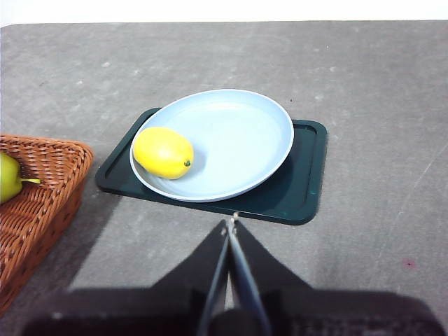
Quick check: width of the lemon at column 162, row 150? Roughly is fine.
7cm
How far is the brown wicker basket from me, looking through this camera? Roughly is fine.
28cm
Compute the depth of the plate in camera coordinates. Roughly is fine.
42cm
